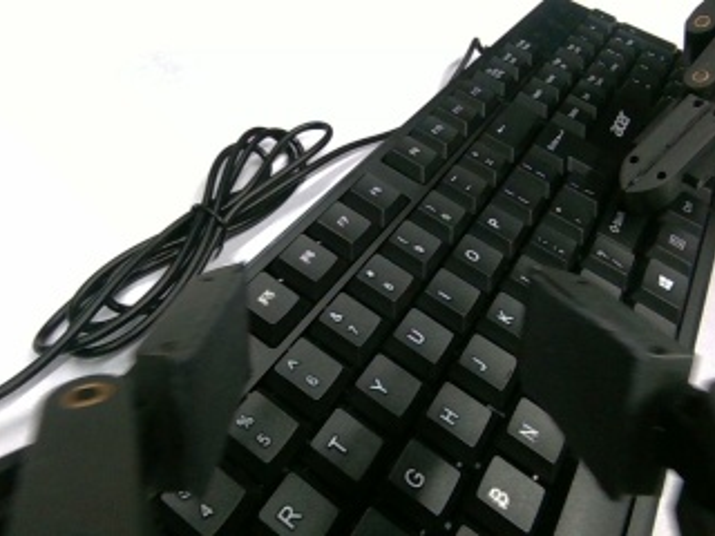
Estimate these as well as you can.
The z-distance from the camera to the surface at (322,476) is 11.5 centimetres.
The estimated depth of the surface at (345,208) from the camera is 16.1 centimetres.
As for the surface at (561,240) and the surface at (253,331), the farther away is the surface at (561,240).
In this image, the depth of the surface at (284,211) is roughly 18.7 centimetres.
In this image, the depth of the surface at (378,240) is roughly 16.1 centimetres.
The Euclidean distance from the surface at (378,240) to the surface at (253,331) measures 5.2 centimetres.
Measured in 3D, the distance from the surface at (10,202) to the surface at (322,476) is 15.0 centimetres.
